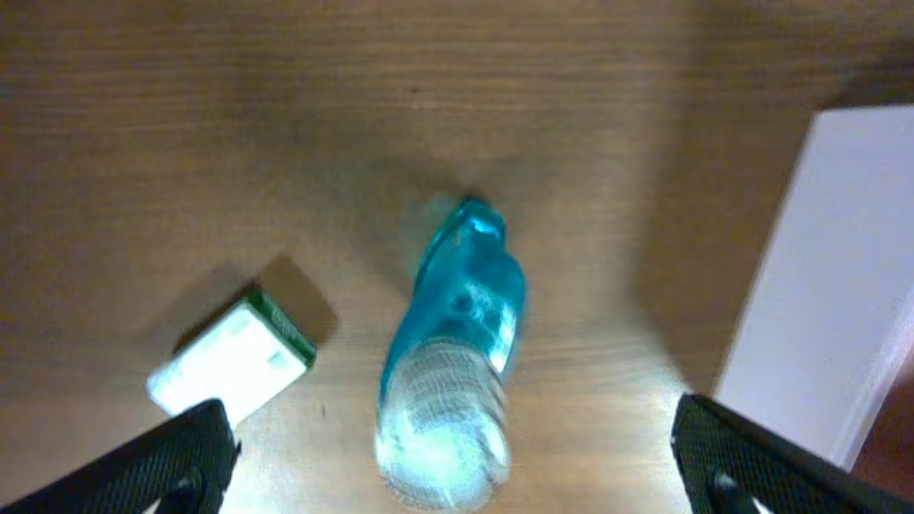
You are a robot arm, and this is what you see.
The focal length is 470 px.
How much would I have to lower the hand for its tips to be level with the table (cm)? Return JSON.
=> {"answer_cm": 18.4}
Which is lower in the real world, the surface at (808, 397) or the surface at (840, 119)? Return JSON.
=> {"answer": "surface at (840, 119)"}
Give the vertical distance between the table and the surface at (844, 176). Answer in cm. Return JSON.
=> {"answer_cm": 3.2}
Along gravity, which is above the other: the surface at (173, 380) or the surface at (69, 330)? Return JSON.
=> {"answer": "surface at (173, 380)"}
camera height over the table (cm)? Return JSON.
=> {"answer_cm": 26.7}
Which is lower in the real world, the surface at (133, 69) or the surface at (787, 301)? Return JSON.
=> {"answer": "surface at (133, 69)"}
